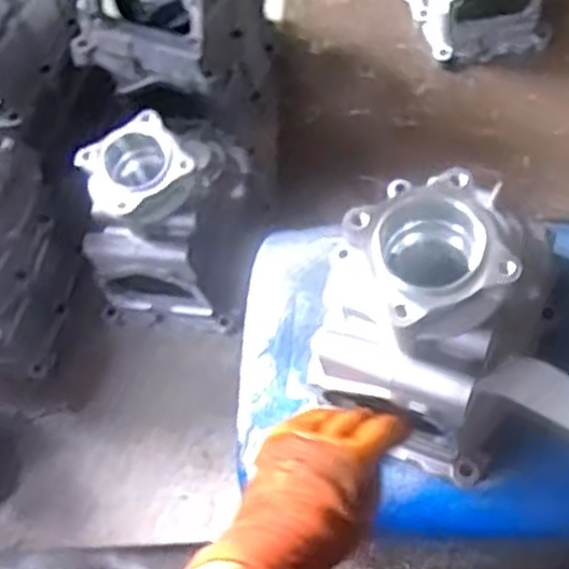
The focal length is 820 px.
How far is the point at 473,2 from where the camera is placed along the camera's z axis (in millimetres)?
1015

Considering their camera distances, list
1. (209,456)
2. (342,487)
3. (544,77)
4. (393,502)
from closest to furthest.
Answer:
(342,487)
(393,502)
(209,456)
(544,77)

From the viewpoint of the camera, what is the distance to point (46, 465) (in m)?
0.95

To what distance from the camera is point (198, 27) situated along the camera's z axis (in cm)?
91.7

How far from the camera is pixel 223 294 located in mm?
975

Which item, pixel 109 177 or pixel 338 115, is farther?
pixel 338 115

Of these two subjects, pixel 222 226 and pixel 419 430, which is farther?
pixel 222 226

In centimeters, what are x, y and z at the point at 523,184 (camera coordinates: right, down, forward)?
(29.8, -12.5, 100.7)

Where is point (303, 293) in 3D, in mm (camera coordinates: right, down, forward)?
(19, 9, 753)

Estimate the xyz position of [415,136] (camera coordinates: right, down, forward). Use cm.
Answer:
(17.0, -18.9, 106.4)

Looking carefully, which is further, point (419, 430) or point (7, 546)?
point (7, 546)

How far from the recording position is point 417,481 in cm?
66.2

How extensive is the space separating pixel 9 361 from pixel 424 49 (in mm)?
644

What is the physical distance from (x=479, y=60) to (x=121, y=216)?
0.51 metres

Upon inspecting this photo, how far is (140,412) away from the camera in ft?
3.16

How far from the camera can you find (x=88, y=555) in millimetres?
906

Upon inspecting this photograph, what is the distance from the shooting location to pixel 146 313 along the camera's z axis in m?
0.99

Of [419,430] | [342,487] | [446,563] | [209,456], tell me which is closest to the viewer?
[342,487]

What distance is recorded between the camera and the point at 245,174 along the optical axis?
38.21 inches

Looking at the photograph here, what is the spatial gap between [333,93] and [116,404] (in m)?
0.47

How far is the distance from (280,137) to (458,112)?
23.0 centimetres

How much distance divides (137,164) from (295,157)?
0.745 feet

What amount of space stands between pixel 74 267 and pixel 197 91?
25.9cm
